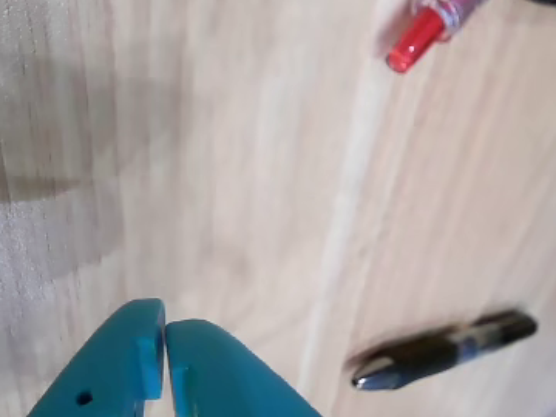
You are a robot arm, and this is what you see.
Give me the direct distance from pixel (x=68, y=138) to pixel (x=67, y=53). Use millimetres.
22 mm

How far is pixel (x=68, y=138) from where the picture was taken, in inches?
5.0 in

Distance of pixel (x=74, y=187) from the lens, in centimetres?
13.5 cm

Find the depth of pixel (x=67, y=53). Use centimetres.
11.7 cm

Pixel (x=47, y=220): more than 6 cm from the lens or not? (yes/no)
Yes

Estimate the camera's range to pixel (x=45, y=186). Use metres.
0.130 m

